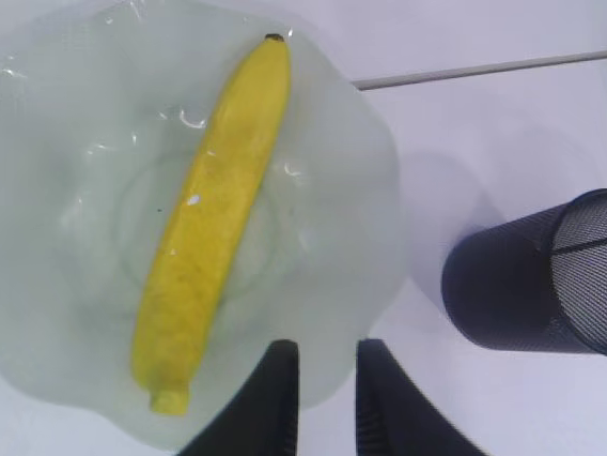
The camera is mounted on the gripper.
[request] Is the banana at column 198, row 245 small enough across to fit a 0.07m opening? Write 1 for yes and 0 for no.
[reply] 1
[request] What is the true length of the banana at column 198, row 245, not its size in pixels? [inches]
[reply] about 7.3in
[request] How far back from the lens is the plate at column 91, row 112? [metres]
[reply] about 0.269m
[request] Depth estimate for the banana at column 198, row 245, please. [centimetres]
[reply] about 25.0cm
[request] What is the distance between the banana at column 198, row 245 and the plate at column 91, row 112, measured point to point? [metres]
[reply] about 0.091m
